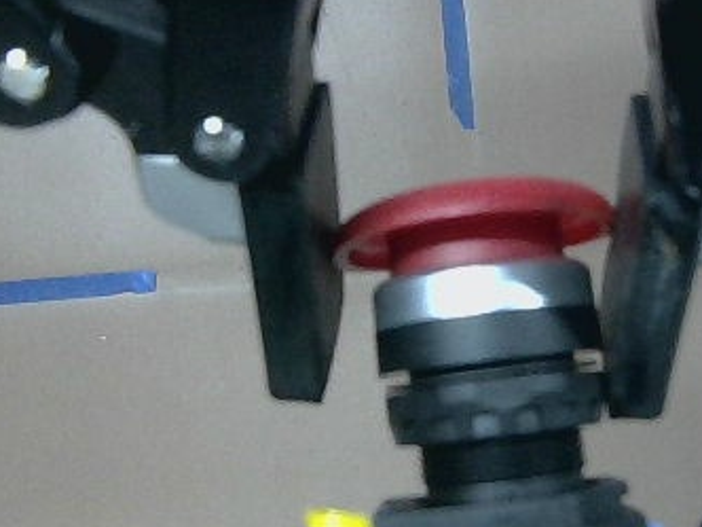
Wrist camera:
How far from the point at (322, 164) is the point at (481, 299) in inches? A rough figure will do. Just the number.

1

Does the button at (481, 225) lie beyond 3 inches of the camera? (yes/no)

yes

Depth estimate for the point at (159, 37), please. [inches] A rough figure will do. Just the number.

4

